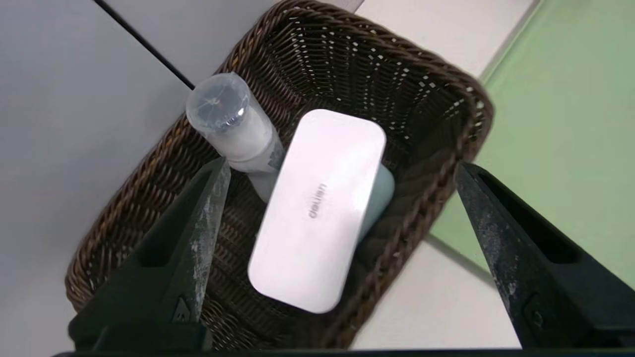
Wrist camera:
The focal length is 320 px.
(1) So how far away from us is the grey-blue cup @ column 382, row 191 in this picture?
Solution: It's about 24.5 cm away.
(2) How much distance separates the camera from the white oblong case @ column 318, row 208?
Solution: I'd estimate 21.0 cm.
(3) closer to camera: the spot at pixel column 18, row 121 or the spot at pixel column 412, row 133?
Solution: The spot at pixel column 18, row 121, I think.
